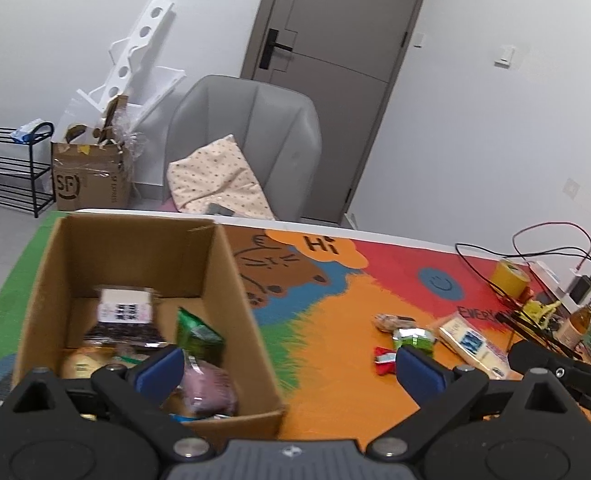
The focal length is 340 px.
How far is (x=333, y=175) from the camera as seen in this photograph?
2159 mm

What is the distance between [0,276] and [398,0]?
254.2cm

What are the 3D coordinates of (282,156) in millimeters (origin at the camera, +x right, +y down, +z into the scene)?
(-40, -263, 1053)

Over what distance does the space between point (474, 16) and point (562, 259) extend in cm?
119.2

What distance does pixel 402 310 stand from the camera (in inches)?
18.05

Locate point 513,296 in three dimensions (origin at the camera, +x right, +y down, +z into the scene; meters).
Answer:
(0.436, 0.104, 0.571)

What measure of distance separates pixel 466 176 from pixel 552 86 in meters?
0.543

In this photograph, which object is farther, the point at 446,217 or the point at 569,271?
the point at 446,217

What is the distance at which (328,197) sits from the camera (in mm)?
2239

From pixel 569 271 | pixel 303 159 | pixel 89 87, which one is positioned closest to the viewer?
pixel 569 271

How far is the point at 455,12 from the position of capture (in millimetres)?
1312

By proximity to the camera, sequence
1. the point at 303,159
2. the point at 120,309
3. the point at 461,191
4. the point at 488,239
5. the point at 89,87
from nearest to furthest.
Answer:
the point at 120,309 < the point at 303,159 < the point at 488,239 < the point at 461,191 < the point at 89,87

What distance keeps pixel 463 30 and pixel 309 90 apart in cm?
92.8

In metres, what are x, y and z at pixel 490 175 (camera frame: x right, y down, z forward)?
(0.744, -0.260, 1.135)

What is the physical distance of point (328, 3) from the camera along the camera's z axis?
155.2 cm

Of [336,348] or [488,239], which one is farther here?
[488,239]

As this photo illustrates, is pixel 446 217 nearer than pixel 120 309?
No

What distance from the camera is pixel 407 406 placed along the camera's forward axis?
1.028ft

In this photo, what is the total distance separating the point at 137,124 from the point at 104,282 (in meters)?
1.496

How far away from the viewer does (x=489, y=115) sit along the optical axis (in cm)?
114.5

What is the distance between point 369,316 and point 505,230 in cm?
90.6

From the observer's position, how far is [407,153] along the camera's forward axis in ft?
5.573

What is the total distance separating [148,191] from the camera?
1.892 meters
